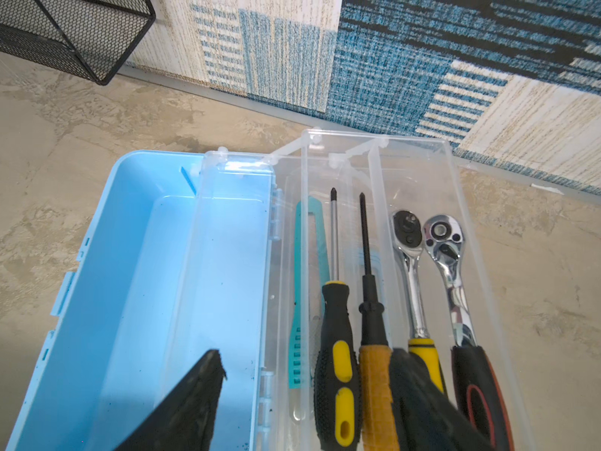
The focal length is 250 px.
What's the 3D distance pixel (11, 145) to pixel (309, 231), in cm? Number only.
43.5
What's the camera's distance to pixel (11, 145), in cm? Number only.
34.6
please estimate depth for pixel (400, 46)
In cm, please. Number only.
29.9
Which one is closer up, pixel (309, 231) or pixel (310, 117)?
pixel (309, 231)
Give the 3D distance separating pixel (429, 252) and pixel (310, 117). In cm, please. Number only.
29.9
